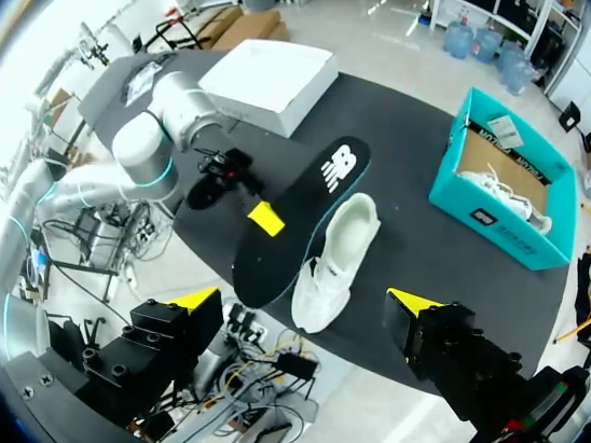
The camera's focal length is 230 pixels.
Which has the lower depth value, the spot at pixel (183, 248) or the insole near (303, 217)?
insole near (303, 217)
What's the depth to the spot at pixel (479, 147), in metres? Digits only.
0.458
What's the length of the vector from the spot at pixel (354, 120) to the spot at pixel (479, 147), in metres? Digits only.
0.375
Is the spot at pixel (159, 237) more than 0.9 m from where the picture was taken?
Yes
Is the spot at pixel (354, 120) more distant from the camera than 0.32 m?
Yes
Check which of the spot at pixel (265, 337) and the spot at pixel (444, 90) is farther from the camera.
spot at pixel (444, 90)
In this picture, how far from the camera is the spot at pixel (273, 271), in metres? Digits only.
0.273
